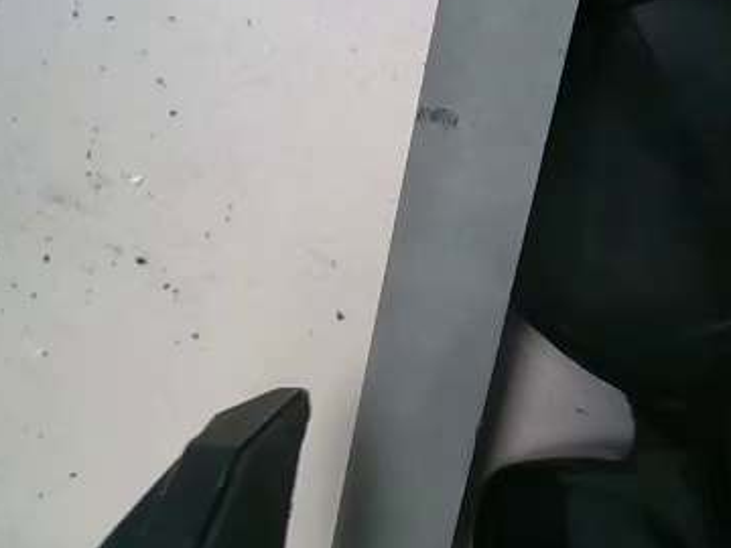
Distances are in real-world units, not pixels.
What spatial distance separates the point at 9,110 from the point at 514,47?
0.100m

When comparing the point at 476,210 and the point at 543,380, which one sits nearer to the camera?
the point at 476,210

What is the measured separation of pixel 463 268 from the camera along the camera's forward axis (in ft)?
0.399

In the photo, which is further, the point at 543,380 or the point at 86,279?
the point at 86,279

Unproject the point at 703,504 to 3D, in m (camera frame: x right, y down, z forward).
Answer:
(0.051, 0.034, 0.113)

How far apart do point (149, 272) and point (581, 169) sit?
0.283ft

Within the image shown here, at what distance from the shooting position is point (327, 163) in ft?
0.494

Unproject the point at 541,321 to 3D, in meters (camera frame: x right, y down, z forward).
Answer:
(0.029, 0.008, 0.127)

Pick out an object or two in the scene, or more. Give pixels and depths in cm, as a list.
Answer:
- sunglasses [689, 234]: 11.0 cm

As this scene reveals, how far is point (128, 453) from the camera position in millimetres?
166

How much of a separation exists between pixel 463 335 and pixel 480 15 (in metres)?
0.047

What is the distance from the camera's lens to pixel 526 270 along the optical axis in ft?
0.413

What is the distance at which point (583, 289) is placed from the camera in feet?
0.395

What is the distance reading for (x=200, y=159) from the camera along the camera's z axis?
0.509 feet

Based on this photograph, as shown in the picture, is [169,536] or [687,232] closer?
[169,536]

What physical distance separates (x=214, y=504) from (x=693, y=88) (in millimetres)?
81

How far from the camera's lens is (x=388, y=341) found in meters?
0.127

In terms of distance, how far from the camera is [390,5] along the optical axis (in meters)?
0.145
